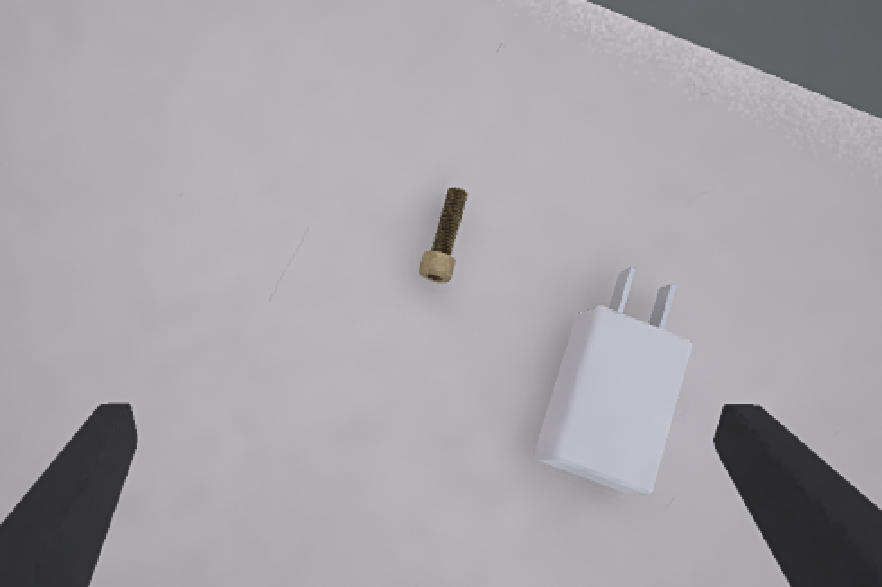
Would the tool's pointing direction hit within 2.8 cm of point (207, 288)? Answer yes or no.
no
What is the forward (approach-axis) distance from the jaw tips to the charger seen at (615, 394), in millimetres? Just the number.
69
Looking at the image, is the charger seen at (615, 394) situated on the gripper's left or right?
right
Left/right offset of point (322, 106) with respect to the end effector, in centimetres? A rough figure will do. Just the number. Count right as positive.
-2
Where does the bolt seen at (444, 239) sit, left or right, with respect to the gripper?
right
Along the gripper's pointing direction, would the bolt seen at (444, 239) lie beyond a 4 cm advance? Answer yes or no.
yes
